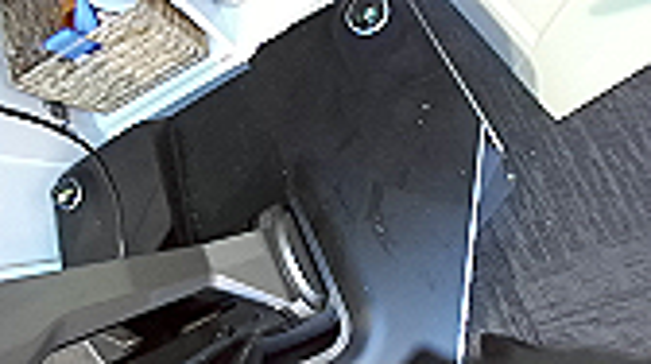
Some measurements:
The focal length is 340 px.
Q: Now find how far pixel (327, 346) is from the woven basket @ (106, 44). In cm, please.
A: 60.6 centimetres
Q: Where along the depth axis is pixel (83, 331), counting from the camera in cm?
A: 16.4 centimetres
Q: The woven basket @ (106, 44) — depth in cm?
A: 58.6 centimetres
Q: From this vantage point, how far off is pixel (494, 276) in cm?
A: 62.6 centimetres
